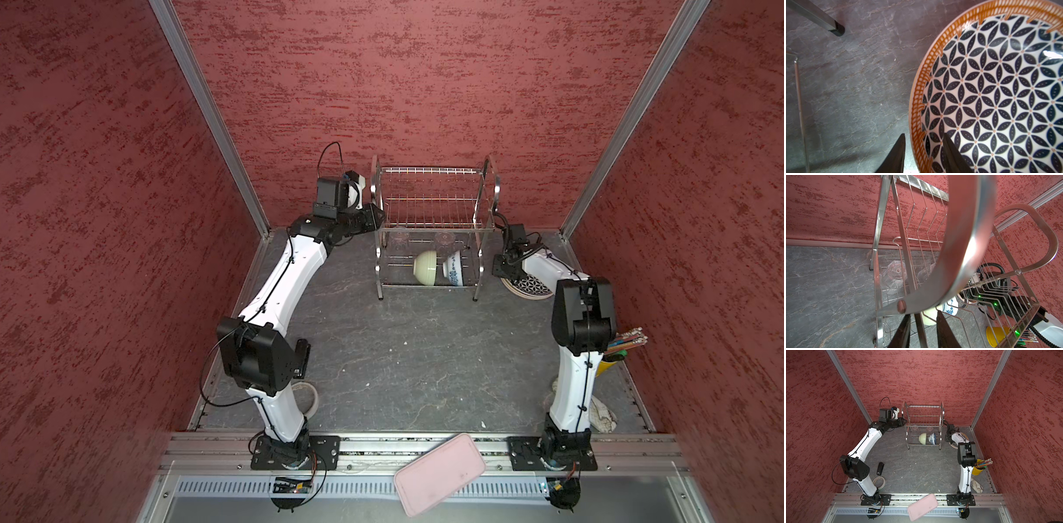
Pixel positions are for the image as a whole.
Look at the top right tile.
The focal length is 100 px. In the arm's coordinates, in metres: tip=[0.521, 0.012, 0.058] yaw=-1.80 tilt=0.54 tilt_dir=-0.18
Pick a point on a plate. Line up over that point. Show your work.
Plate: pixel (996, 95)
Spot straight below the gripper: (921, 139)
Offset right in the image ≈ 0.090 m
Offset up in the image ≈ 0.038 m
Image right, in the arm's axes = (cos(yaw), sin(yaw)) = (cos(-1.80), sin(-1.80)) = (-0.227, -0.974)
Image up, in the arm's axes = (-sin(yaw), cos(yaw)) = (0.974, -0.227)
Move = offset right × image right + offset up × image up = 0.090 × (-0.227, -0.974) + 0.038 × (0.974, -0.227) = (0.017, -0.096) m
New position = tip + move = (0.521, 0.012) + (0.017, -0.096) = (0.538, -0.084) m
Length of the move = √(0.017² + (-0.096)²) = 0.097 m
Lined up before moving (within 0.02 m)? 0.097 ≥ 0.02, so no
